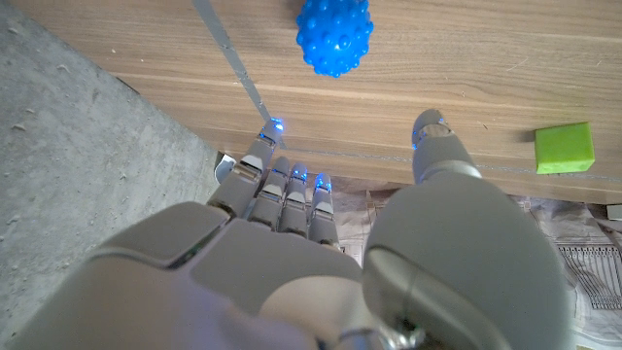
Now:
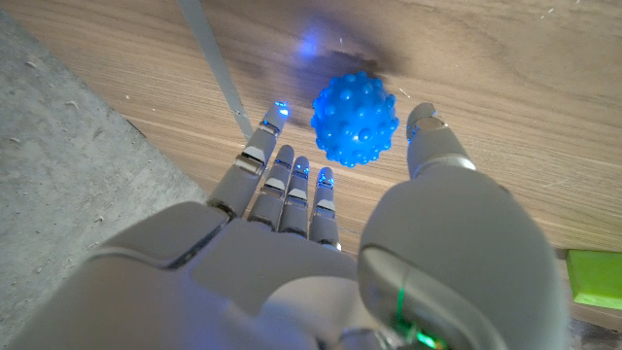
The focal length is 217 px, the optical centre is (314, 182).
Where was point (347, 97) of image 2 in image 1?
[325, 7]
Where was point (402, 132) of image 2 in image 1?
[379, 38]
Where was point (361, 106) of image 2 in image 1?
[337, 14]
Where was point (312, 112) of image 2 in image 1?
[296, 32]
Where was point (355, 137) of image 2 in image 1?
[336, 45]
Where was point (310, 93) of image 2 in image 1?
[291, 12]
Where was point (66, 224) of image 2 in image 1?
[98, 183]
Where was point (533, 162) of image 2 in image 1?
[496, 47]
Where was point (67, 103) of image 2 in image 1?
[58, 67]
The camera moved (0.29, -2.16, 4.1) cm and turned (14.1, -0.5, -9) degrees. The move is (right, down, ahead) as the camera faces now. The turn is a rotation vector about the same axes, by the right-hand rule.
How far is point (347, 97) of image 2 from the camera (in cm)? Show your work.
Match in image 1: (325, 7)
Lens distortion: small, but non-square pixels can throw off triangulation
Depth by eye ≈ 12.6 cm
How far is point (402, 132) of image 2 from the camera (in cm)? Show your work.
Match in image 1: (379, 38)
Lens distortion: small, but non-square pixels can throw off triangulation
Depth by eye ≈ 19.8 cm
